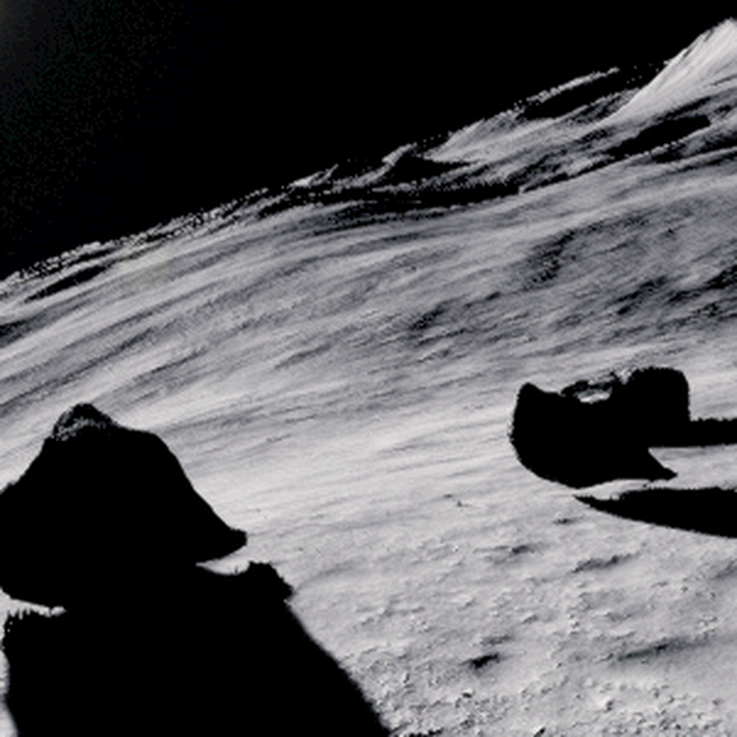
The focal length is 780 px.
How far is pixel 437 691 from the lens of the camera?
20.6 ft

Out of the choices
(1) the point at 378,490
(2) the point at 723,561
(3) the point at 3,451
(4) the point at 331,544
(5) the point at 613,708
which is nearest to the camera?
(5) the point at 613,708

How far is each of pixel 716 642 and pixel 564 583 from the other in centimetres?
170

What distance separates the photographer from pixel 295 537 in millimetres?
11710

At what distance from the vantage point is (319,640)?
7504mm

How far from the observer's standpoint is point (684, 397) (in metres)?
17.6

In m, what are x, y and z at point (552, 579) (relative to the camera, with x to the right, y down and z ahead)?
(1.75, 2.12, 8.27)

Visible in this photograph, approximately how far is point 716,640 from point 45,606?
707 cm

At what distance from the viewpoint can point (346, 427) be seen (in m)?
26.3

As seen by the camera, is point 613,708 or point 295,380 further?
point 295,380

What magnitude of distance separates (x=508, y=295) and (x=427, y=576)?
133 feet

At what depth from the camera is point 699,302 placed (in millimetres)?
37798

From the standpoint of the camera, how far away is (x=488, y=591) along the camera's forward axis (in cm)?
816

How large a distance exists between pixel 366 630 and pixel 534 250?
5294 cm

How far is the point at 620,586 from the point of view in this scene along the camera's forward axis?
25.9 ft

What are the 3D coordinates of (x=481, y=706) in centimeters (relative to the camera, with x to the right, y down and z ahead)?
(77, 251, 601)

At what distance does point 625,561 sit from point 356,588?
2.76 metres

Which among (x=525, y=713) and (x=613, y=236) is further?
(x=613, y=236)

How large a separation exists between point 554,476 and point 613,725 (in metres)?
5.87

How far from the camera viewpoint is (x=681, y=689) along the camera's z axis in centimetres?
596

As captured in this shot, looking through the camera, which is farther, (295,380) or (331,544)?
(295,380)

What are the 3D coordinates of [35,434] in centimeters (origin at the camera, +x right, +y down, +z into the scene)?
(-2398, 481, 5292)

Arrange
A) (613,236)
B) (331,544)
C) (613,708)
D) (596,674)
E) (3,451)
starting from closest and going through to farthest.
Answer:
(613,708), (596,674), (331,544), (3,451), (613,236)
